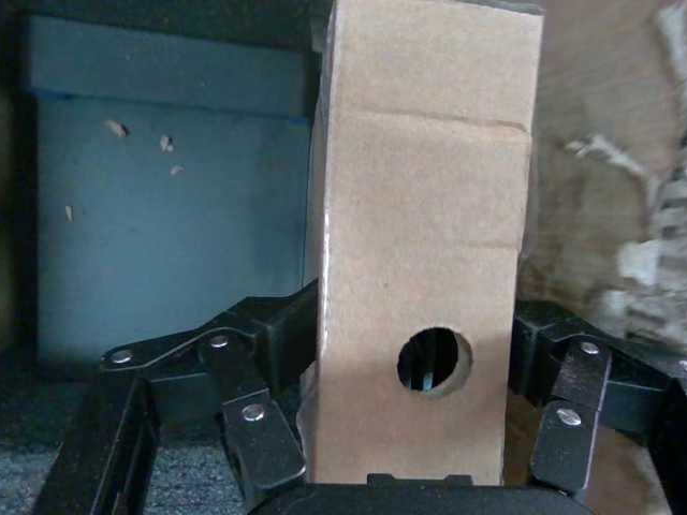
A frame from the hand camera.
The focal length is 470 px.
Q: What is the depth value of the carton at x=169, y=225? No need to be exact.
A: 32 centimetres
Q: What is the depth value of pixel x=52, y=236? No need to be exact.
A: 31 centimetres
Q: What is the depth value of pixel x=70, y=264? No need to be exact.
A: 31 centimetres
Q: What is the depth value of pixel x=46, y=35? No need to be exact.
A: 28 centimetres
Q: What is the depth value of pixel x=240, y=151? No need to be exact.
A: 32 centimetres
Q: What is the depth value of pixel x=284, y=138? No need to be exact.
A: 32 centimetres
